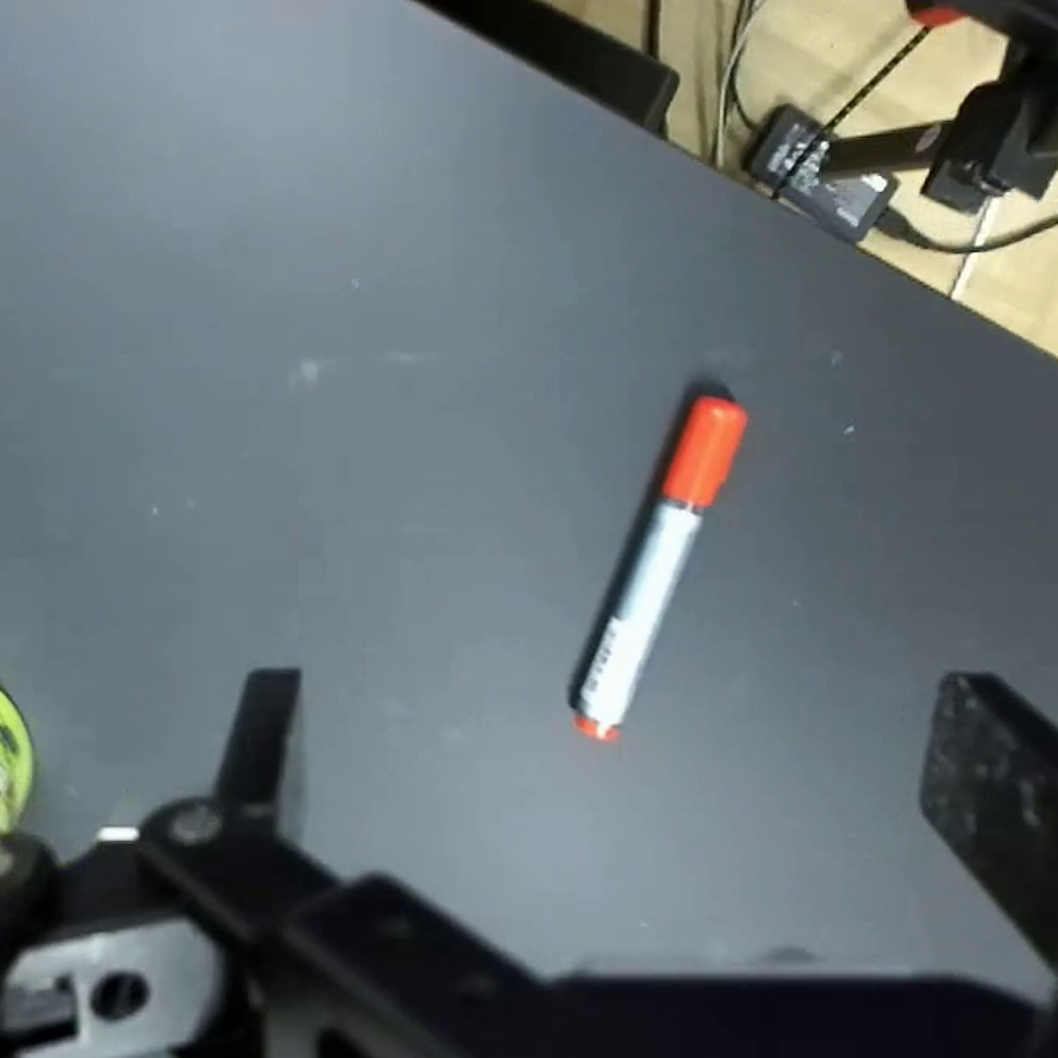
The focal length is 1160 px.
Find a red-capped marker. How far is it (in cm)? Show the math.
Pixel: (698, 465)
Opposite edges: (589, 735), (726, 400)
Size in the image = sqrt((726 - 589)^2 + (735 - 400)^2) = 362 px
Real size: about 13.4 cm
Depth = focal length * real size / size in the image = 1160 * 13.4 / 362 = 42.9 cm
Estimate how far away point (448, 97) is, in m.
0.377
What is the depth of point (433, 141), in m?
0.380
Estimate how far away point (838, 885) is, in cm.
47.8
